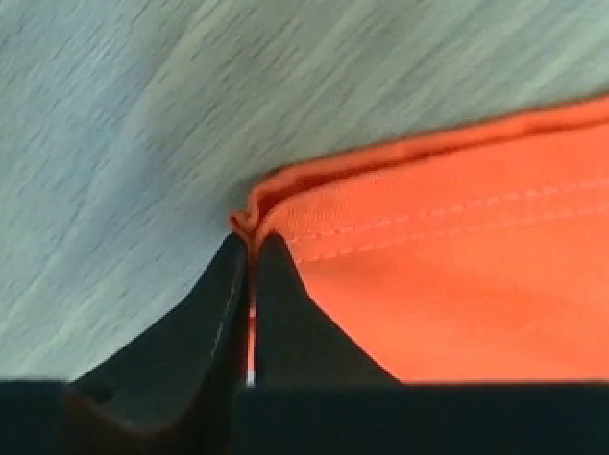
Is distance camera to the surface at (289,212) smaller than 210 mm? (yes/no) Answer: Yes.
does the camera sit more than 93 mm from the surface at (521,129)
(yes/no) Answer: Yes.
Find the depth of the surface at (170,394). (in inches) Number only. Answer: 3.0
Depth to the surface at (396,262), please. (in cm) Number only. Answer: 15.6
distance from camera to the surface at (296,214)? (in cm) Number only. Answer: 15.0
